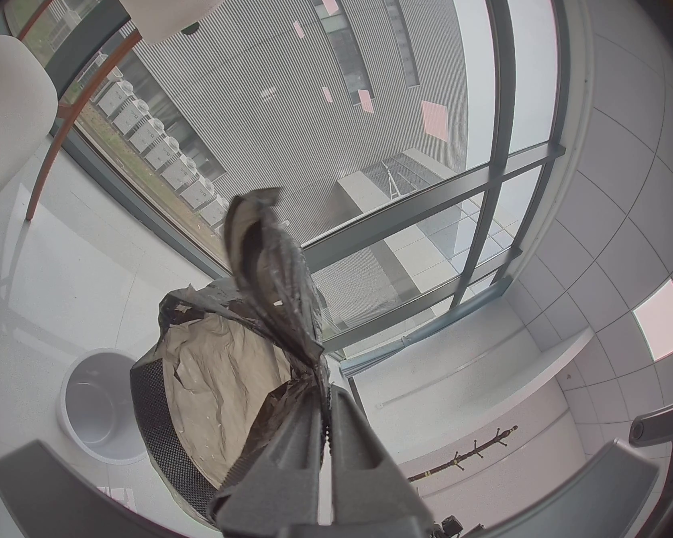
> What's the camera depth reading for point x=309, y=146?
a. 5.1 feet
b. 2.7 feet
b
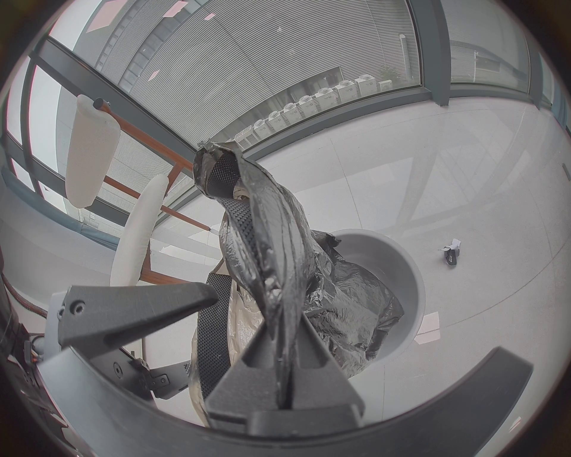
> What's the camera depth reading for point x=288, y=98?
a. 2.0 feet
b. 1.1 feet
a
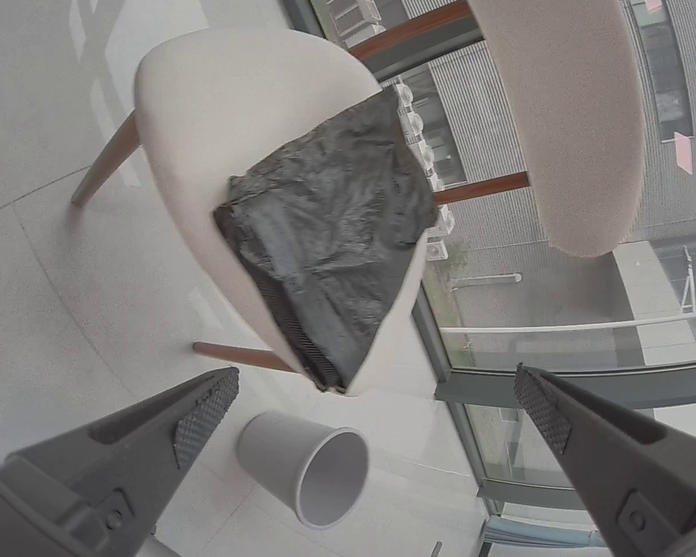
> What's the camera depth reading for point x=480, y=457?
a. 6.1 feet
b. 10.7 feet
c. 3.5 feet
a
